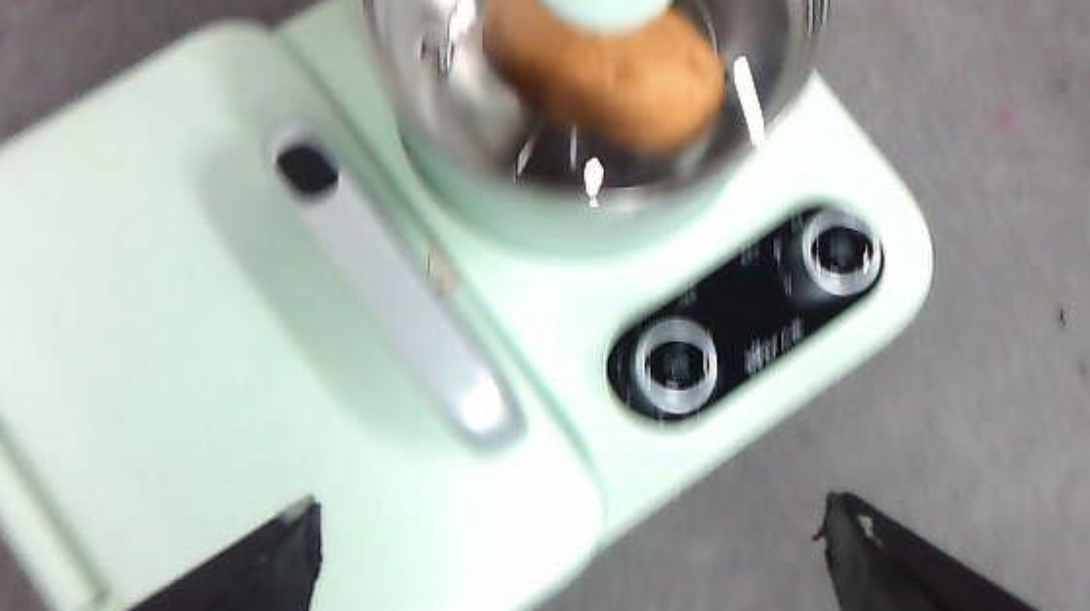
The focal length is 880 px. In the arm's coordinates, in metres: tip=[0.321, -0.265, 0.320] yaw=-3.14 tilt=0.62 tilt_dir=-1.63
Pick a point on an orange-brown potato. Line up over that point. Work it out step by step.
Orange-brown potato: at (620, 77)
Where the gripper would land: (556, 539)
Gap right in the picture ≈ 0.020 m
Gap up in the picture ≈ 0.151 m
Picture right, in the arm's axes = (cos(yaw), sin(yaw)) = (cos(-3.14), sin(-3.14)) = (-1.000, -0.002)
Picture up, in the arm's axes = (-sin(yaw), cos(yaw)) = (0.002, -1.000)
Move = gap right × picture right + gap up × picture up = 0.020 × (-1.000, -0.002) + 0.151 × (0.002, -1.000) = (-0.020, -0.151) m
Target = tip + move = (0.321, -0.265) + (-0.020, -0.151) = (0.301, -0.416) m
Length of the move = √((-0.020)² + (-0.151)²) = 0.152 m
Lined up before moving (within 0.02 m)? 0.152 ≥ 0.02, so no
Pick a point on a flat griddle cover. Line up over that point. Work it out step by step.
Flat griddle cover: at (114, 352)
Where the gripper would land: (556, 539)
Gap right in the picture ≈ -0.161 m
Gap up in the picture ≈ 0.066 m
Picture right, in the arm's axes = (cos(yaw), sin(yaw)) = (cos(-3.14), sin(-3.14)) = (-1.000, -0.002)
Picture up, in the arm's axes = (-sin(yaw), cos(yaw)) = (0.002, -1.000)
Move = gap right × picture right + gap up × picture up = -0.161 × (-1.000, -0.002) + 0.066 × (0.002, -1.000) = (0.161, -0.066) m
Target = tip + move = (0.321, -0.265) + (0.161, -0.066) = (0.482, -0.331) m
Length of the move = √(0.161² + (-0.066)²) = 0.174 m
Lined up before moving (within 0.02 m)? 0.174 ≥ 0.02, so no
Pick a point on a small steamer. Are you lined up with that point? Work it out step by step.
Small steamer: at (524, 196)
Where the gripper would land: (556, 539)
Gap right in the picture ≈ -0.012 m
Gap up in the picture ≈ 0.108 m
Picture right, in the arm's axes = (cos(yaw), sin(yaw)) = (cos(-3.14), sin(-3.14)) = (-1.000, -0.002)
Picture up, in the arm's axes = (-sin(yaw), cos(yaw)) = (0.002, -1.000)
Move = gap right × picture right + gap up × picture up = -0.012 × (-1.000, -0.002) + 0.108 × (0.002, -1.000) = (0.012, -0.108) m
Target = tip + move = (0.321, -0.265) + (0.012, -0.108) = (0.333, -0.373) m
Length of the move = √(0.012² + (-0.108)²) = 0.109 m
Lined up (within 0.02 m)? 0.109 ≥ 0.02, so no
